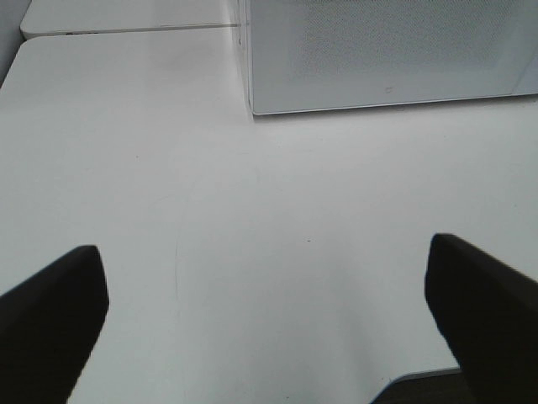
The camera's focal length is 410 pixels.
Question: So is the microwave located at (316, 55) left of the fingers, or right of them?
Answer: My answer: right.

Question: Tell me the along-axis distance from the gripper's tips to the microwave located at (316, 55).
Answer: Around 40.8 centimeters forward.

